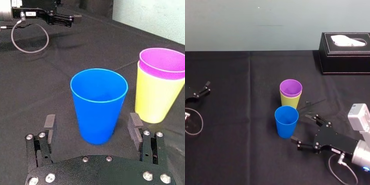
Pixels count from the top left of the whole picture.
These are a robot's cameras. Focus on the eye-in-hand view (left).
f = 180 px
I need the width of the blue cup seen at <98, 105>. I need it in millimeters.
Answer: 55
The blue cup seen at <98, 105>: how long, in millimeters?
Answer: 90
From this vantage point, how far off is the blue cup seen at <98, 105>, in millimeters?
Answer: 170
